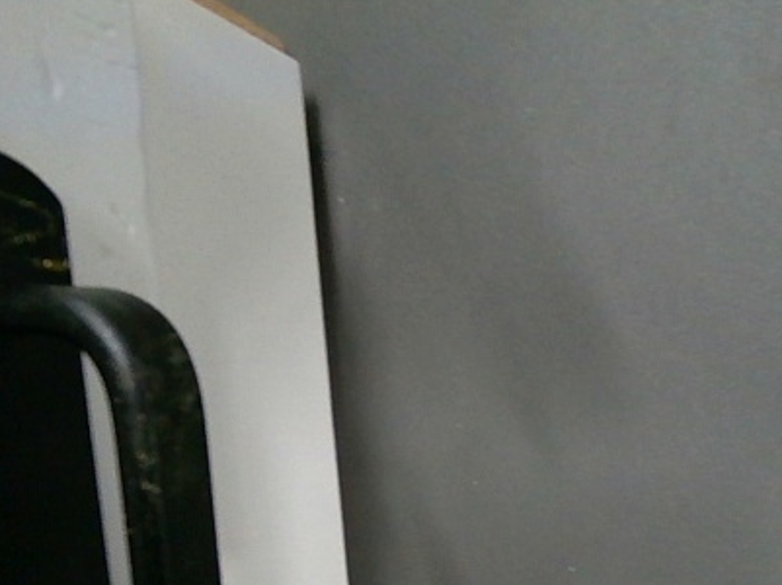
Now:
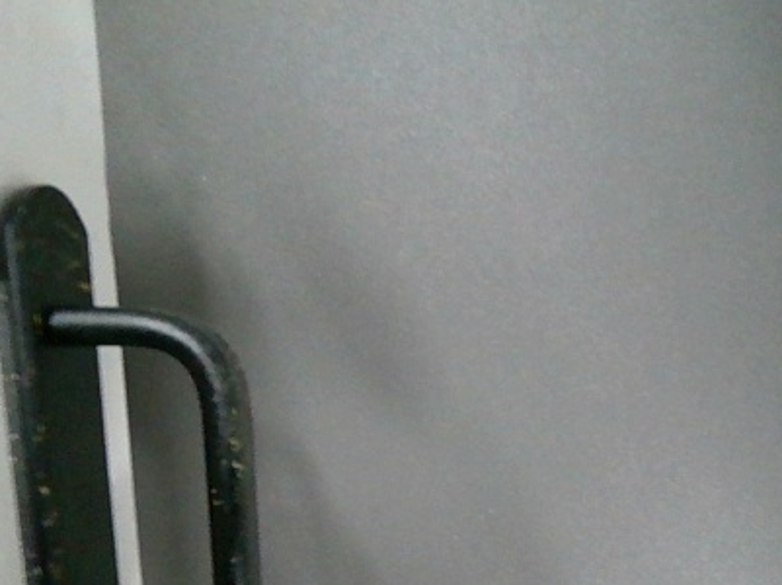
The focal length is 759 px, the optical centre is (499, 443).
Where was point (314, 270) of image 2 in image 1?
out of view
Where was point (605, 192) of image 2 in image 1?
out of view
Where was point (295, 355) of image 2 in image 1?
out of view
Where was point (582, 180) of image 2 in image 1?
out of view
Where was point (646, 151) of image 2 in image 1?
out of view
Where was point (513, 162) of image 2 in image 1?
out of view
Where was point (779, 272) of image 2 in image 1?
out of view
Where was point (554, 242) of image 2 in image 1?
out of view
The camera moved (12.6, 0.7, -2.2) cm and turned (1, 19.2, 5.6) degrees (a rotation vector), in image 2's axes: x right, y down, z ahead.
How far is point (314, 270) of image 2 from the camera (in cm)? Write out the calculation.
Match in image 1: out of view, so can't triangulate
Estimated depth ≈ 26.9 cm
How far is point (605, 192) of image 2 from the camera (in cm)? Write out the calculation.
Match in image 1: out of view, so can't triangulate
Estimated depth ≈ 27.0 cm
